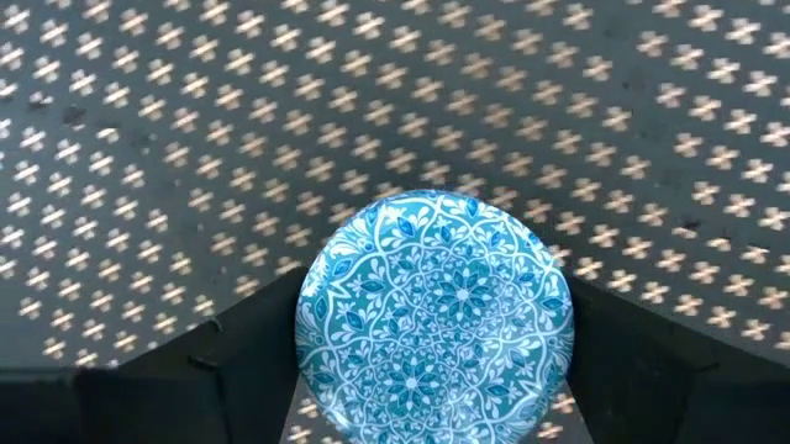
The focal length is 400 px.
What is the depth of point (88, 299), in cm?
13.5
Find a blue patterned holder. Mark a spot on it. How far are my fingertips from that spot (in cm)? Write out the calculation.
Where the fingertips would meet: pixel (433, 291), depth ≈ 10.9 cm
Blue patterned holder: pixel (435, 312), depth ≈ 8.4 cm
Forward = object depth - fingertip depth = 8.4 - 10.9 = -2.5 cm
Right of the fingertips ≈ -0.2 cm
Down from the fingertips ≈ 0.0 cm
Distance = √(forward² + right² + down²) = √((-2.5)² + (-0.2)² + 0.0²) = 2.5 cm
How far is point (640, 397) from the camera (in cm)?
7.0
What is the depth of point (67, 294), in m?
0.135
